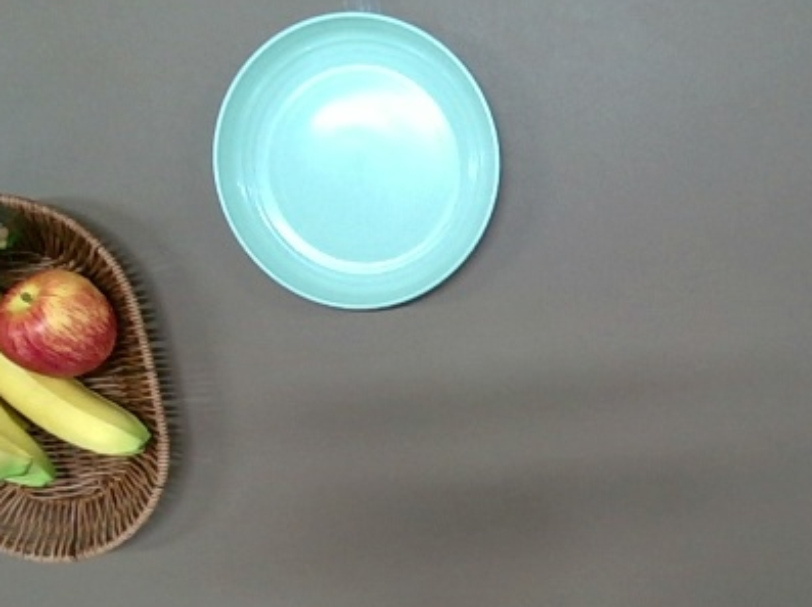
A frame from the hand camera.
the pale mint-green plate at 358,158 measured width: 19.8 centimeters
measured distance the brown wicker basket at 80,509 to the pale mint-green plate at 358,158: 34.9 centimeters
